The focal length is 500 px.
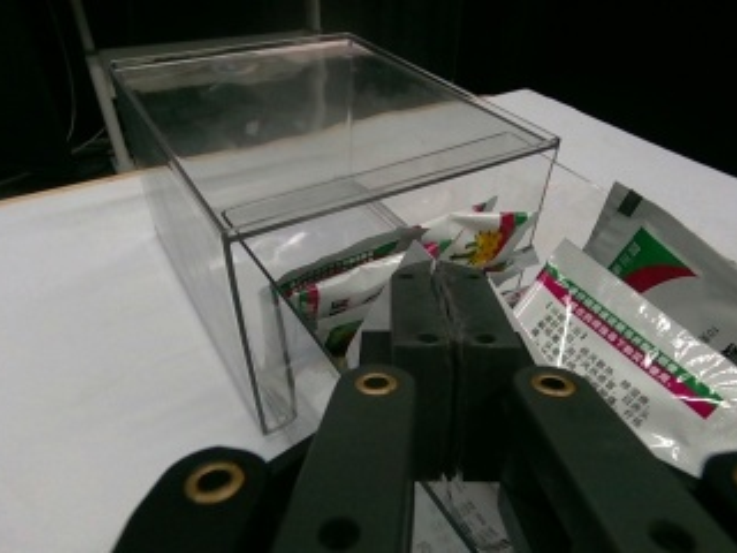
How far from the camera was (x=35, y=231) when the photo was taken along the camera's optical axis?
34.2cm

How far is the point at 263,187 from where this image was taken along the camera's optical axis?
36.8cm

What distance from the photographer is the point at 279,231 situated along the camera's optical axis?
0.546ft

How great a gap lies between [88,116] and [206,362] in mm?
1702

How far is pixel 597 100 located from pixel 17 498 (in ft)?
3.952

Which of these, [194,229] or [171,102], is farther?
[171,102]

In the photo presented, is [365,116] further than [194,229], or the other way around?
[365,116]

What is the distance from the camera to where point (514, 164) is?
216 millimetres

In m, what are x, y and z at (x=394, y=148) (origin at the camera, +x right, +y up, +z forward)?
(0.018, 0.085, 0.333)

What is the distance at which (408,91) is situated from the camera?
299mm

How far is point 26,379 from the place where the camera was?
0.249 metres

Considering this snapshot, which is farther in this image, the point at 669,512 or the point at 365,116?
the point at 365,116

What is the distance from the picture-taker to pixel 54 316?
0.281 metres

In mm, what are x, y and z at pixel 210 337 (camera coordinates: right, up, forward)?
(-84, -33, 271)

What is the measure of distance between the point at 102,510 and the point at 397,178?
0.575 feet

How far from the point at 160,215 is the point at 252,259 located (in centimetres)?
15.8

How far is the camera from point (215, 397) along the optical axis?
0.799 feet

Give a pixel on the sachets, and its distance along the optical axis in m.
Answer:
[643,346], 0.137 m
